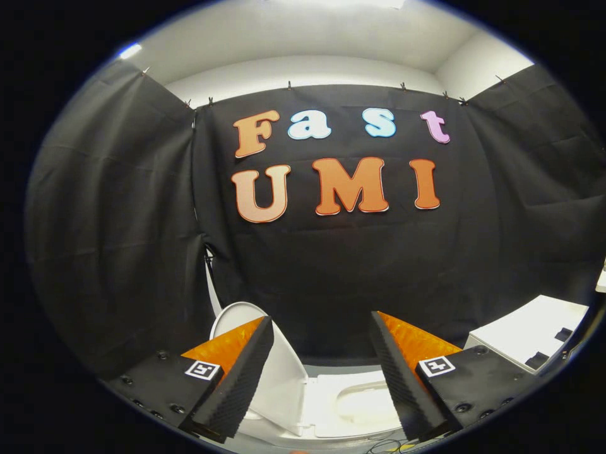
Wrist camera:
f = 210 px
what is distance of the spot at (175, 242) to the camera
Its depth is about 0.910 m.
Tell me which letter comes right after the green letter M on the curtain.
The letter M is orange-brown rather than green, and the letter after it is I.
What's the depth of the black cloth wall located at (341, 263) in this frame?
About 0.973 m.
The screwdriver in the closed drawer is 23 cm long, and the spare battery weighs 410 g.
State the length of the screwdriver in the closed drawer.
The screwdriver in the closed drawer is 23 cm long.
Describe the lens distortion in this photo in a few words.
Strong fisheye distortion, dark corners
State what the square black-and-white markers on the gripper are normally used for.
They are normally used to let a camera track the position of the parts they are attached to.
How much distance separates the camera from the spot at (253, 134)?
The depth is 1.062 m.
